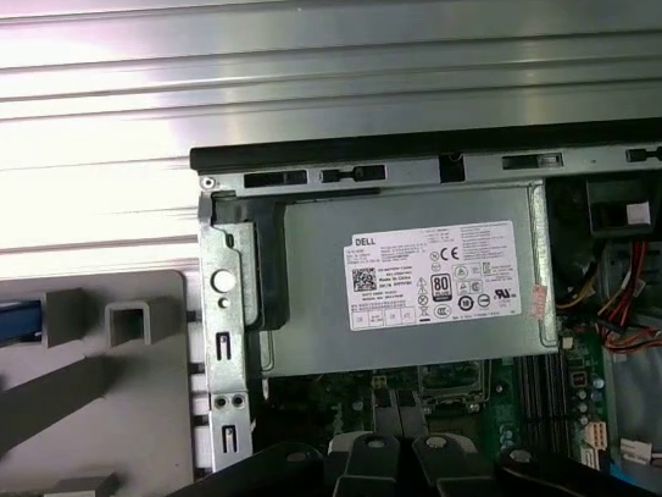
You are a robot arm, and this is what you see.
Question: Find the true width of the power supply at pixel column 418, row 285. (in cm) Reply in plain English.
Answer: The width across the power supply at pixel column 418, row 285 works out to 7.8 centimetres.

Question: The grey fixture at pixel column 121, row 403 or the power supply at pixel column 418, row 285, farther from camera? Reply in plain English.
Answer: When the grey fixture at pixel column 121, row 403 and the power supply at pixel column 418, row 285 are compared by camera distance, the farther is the grey fixture.

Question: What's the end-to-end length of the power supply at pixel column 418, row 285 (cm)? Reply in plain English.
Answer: The true length of the power supply at pixel column 418, row 285, not its pixel size, is 11.8 centimetres.

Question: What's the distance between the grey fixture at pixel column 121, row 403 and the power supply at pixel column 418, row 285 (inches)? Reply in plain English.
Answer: Going straight from the grey fixture at pixel column 121, row 403 to the power supply at pixel column 418, row 285 covers 10.7 inches.

